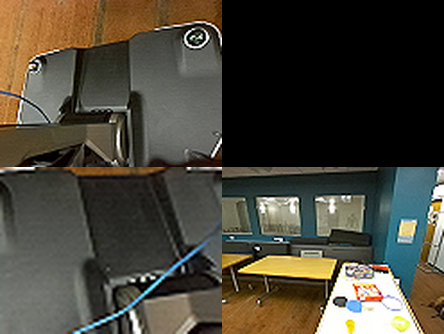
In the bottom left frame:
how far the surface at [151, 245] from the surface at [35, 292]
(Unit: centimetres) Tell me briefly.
About 23.9 centimeters apart.
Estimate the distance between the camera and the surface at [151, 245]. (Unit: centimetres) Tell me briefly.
The surface at [151, 245] sits about 52.2 centimeters away.
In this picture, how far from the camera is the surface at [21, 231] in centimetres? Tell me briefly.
Maybe 42.6 centimeters.
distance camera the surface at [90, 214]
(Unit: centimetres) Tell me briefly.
Estimated at 51.1 centimeters.
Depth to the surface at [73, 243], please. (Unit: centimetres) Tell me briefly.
Looks like 44.2 centimeters.
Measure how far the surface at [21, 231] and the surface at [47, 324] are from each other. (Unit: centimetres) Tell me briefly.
I get 15.4 centimeters.
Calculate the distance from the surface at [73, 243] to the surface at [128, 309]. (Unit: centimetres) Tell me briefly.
I get 15.8 centimeters.
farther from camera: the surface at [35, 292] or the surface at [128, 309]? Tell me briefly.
The surface at [35, 292], I'd say.
